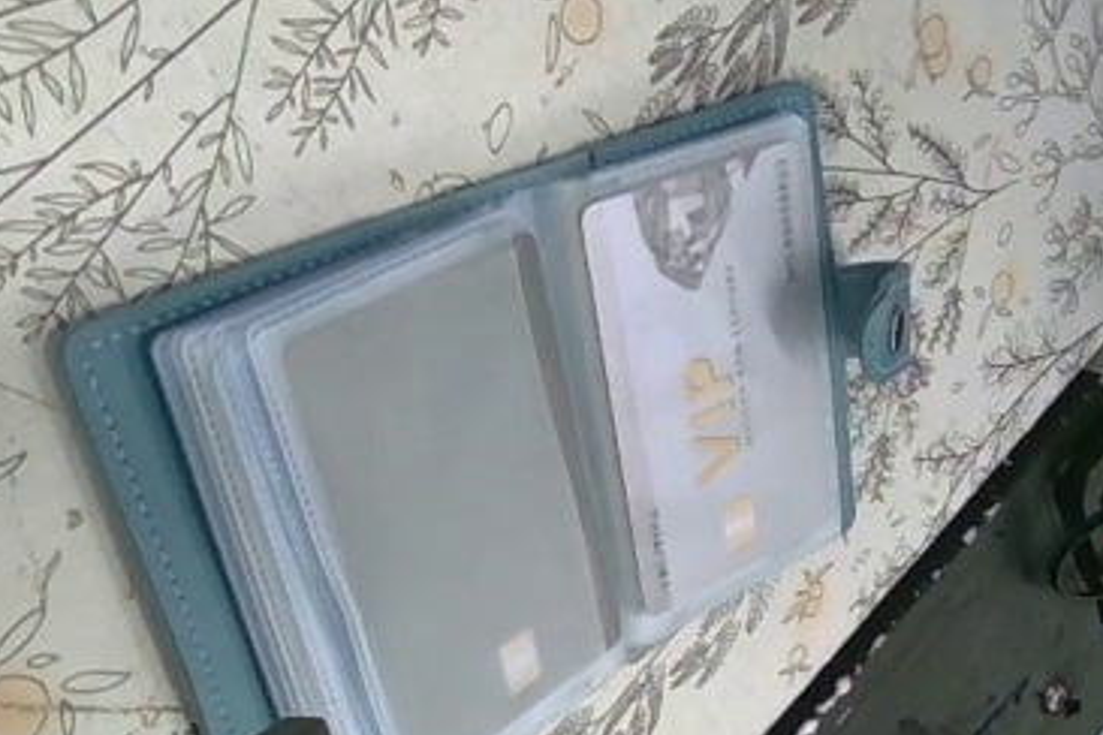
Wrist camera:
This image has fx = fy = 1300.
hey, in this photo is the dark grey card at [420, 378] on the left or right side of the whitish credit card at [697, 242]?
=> Left
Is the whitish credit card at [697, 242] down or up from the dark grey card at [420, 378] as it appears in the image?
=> Up
